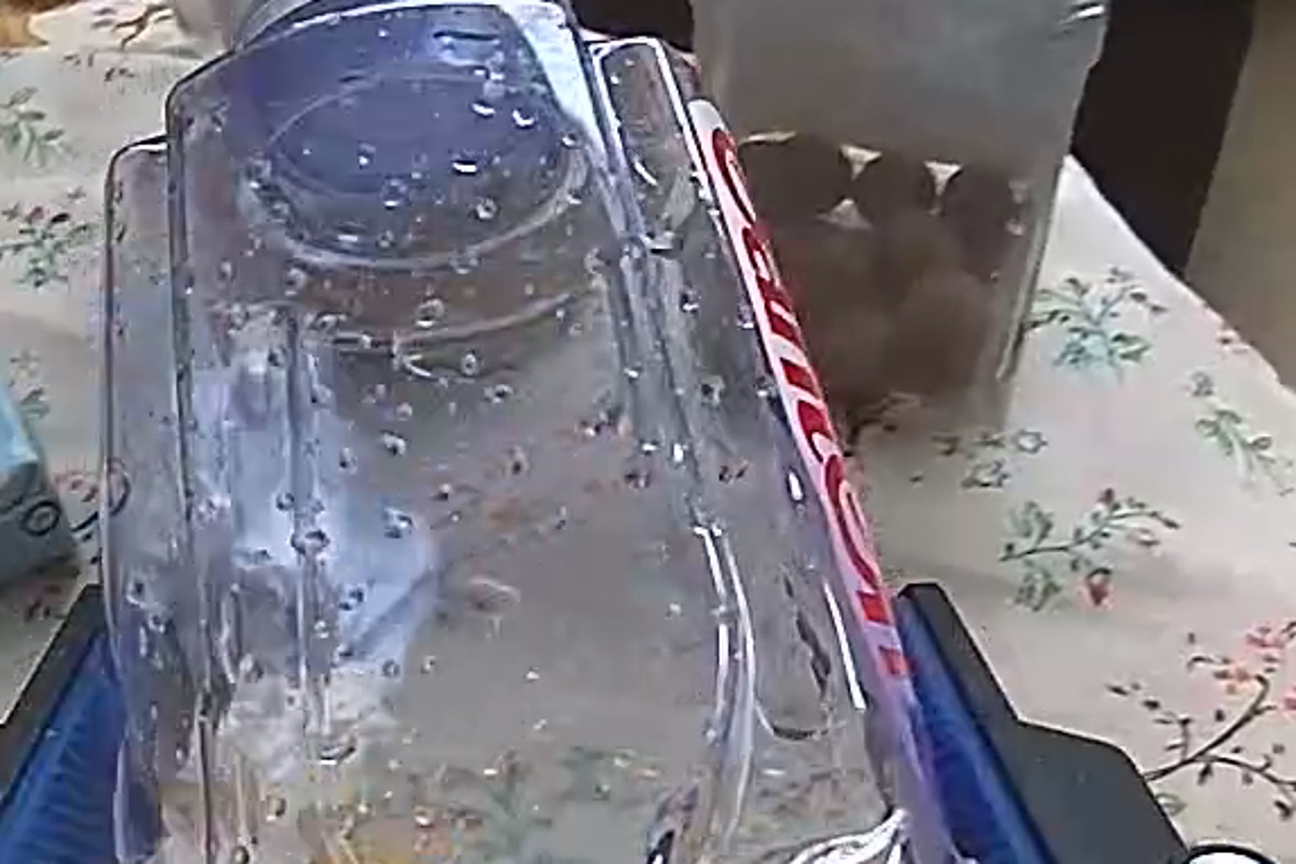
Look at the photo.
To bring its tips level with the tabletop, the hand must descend 16 cm.
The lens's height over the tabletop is 27 cm.
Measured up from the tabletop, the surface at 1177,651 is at 0 cm.
